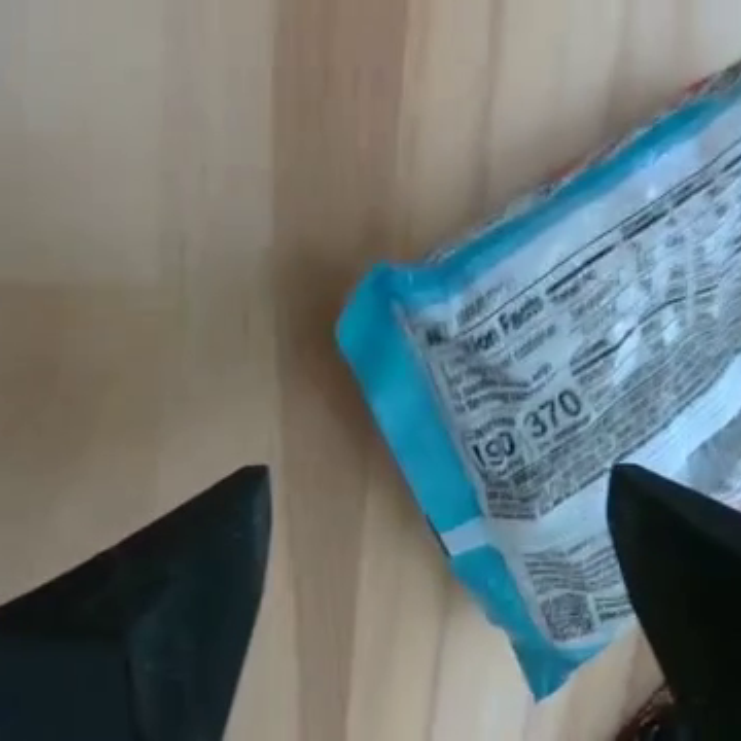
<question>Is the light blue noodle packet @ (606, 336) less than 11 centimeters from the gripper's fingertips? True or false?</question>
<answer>True</answer>
